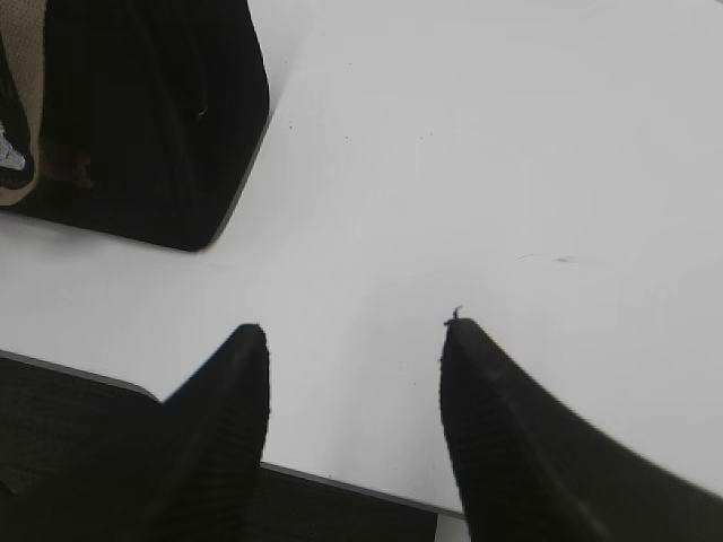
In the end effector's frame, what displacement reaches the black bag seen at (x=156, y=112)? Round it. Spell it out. Left by four inches, then up by one inch, then forward by nine inches
